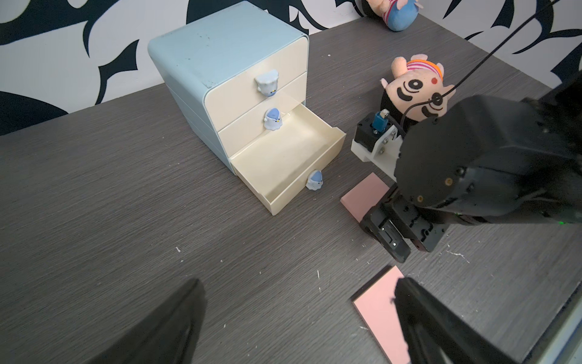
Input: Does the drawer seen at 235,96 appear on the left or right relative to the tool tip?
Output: Going by the photo, left.
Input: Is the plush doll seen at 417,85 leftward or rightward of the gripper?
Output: For the plush doll seen at 417,85, it's right.
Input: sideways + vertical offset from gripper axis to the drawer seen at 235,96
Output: To line the gripper up with the drawer seen at 235,96 in its own frame, it should move 0.072 meters left and 0.057 meters up.
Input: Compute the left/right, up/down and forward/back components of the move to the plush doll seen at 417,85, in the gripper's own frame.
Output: It's 0.206 meters right, 0.059 meters up and 0.310 meters forward in the gripper's frame.
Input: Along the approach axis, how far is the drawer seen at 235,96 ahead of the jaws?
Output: It's 0.195 meters.
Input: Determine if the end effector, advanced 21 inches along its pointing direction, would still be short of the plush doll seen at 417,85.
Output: nope
